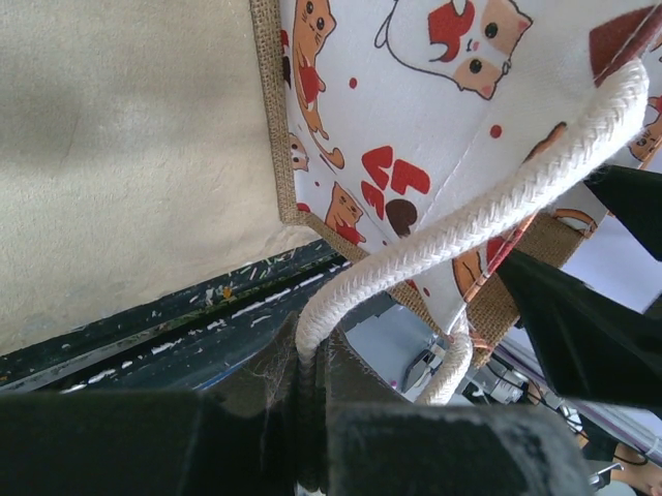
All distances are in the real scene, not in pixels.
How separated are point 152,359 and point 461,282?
0.200 metres

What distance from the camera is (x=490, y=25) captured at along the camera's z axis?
0.324 ft

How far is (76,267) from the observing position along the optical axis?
177mm

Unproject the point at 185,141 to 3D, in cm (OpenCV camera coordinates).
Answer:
(-6.9, -5.1, 18.4)

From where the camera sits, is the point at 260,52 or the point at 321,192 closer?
the point at 260,52

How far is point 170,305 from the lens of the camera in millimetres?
249

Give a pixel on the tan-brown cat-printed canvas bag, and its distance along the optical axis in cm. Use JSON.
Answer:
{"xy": [415, 124], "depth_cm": 12.3}

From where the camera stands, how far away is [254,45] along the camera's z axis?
0.183m

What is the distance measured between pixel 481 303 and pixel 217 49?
176mm

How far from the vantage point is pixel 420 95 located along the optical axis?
0.118 meters

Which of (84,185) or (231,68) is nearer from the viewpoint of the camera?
(84,185)

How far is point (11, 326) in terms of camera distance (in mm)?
170

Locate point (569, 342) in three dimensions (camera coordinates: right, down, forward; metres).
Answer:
(0.108, 0.042, 0.184)

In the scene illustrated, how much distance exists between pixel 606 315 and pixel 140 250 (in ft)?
0.692

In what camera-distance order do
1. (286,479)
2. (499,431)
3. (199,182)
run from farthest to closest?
(199,182) → (286,479) → (499,431)

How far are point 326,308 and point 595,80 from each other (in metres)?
0.078

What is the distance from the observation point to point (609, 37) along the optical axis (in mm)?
81

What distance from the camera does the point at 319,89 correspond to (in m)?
0.159
